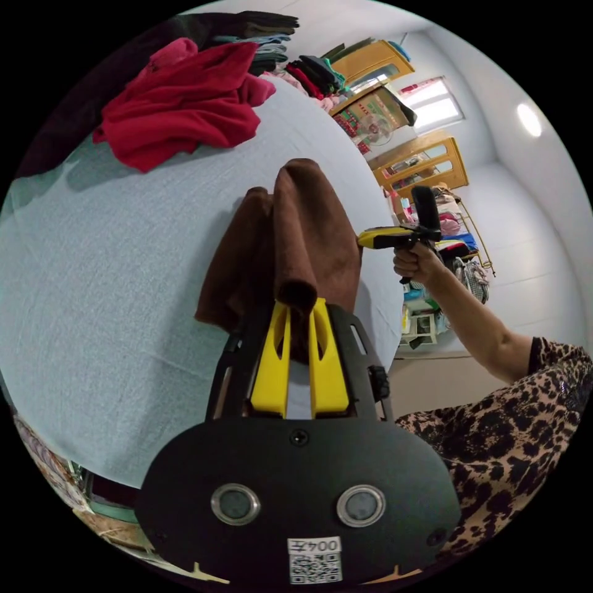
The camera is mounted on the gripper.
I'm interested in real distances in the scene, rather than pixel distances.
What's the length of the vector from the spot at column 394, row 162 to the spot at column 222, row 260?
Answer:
~4.82 meters
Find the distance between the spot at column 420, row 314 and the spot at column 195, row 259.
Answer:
~3.01 meters
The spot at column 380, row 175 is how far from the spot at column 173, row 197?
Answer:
~4.70 meters
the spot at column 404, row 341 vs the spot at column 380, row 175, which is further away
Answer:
the spot at column 380, row 175
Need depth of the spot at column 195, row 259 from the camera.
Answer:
~0.22 meters
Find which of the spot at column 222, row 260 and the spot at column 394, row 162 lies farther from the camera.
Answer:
the spot at column 394, row 162
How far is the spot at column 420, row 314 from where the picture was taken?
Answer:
~2.37 meters
